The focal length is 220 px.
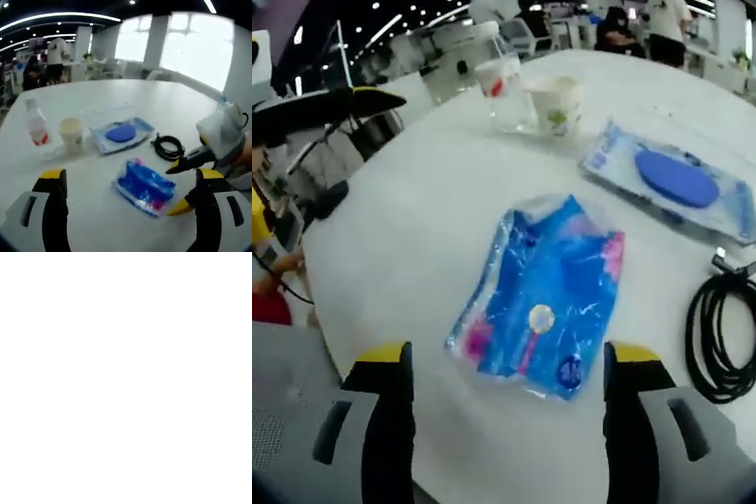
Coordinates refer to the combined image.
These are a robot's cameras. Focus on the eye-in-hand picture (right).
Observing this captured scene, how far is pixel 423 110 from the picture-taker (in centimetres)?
156.6

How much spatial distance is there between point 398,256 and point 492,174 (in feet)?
0.47

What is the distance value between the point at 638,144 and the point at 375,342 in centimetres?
36.8

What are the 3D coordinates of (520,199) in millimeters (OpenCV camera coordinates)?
(16, -53, 221)

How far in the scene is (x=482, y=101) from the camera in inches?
16.03

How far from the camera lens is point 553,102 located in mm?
202

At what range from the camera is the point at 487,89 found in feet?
0.79

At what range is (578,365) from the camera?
0.402ft

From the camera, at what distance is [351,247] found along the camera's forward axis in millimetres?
260

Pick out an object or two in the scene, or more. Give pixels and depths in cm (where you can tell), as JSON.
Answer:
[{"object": "blue plastic packet", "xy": [542, 296], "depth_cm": 14.0}, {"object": "coiled black cable", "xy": [733, 336]}, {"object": "paper cup", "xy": [556, 105], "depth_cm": 20.5}, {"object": "clear bottle", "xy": [502, 88]}]

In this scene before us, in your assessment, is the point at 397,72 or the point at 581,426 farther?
the point at 397,72

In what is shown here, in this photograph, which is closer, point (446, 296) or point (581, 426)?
point (581, 426)

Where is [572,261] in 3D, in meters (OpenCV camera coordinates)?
(0.048, 0.006, 0.151)

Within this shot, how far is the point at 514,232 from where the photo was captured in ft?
0.58

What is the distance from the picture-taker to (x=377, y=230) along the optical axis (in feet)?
0.85

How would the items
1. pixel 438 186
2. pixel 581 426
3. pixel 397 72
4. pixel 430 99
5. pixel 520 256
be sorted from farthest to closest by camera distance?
pixel 397 72 > pixel 430 99 > pixel 438 186 > pixel 520 256 > pixel 581 426

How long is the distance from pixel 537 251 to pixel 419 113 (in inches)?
78.85

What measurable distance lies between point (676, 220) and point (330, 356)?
402 mm
